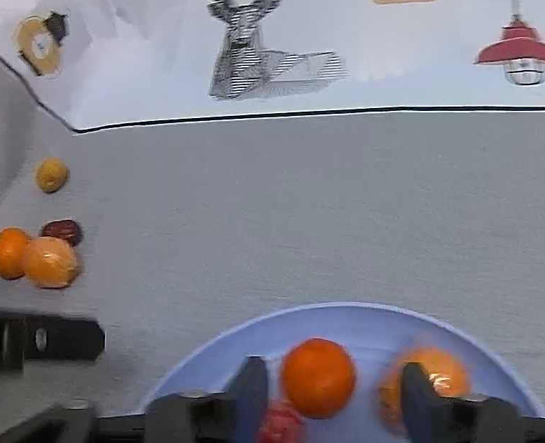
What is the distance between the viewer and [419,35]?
0.439 m

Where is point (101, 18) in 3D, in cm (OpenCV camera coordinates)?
(-19.4, -22.5, 54.8)

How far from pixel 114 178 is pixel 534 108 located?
338 millimetres

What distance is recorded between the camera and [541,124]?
35.5 centimetres

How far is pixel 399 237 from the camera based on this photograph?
0.316 metres

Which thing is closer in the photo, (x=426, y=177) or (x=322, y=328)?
(x=322, y=328)

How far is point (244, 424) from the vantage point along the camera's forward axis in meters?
0.103

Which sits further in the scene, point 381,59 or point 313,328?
point 381,59

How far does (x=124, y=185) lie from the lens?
0.418 m

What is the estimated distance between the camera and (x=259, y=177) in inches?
15.14

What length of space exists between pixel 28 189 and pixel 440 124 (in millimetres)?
351

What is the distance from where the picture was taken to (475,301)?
271mm

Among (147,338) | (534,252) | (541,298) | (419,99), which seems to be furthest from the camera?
(419,99)

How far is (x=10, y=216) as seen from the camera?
0.426m

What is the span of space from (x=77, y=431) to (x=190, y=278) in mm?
251

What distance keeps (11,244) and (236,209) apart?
6.78 inches

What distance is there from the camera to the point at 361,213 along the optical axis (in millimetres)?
338

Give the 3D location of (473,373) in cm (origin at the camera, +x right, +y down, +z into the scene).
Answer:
(9.1, 6.9, 22.5)

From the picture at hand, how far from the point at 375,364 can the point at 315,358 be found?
0.032 m

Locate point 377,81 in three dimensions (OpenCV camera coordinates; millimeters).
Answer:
(87, -118, 434)

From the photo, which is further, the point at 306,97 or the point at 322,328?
the point at 306,97

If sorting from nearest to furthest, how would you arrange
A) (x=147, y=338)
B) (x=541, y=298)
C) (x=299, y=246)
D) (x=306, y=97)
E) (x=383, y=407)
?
(x=383, y=407) < (x=541, y=298) < (x=147, y=338) < (x=299, y=246) < (x=306, y=97)

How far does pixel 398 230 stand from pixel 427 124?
0.108 meters
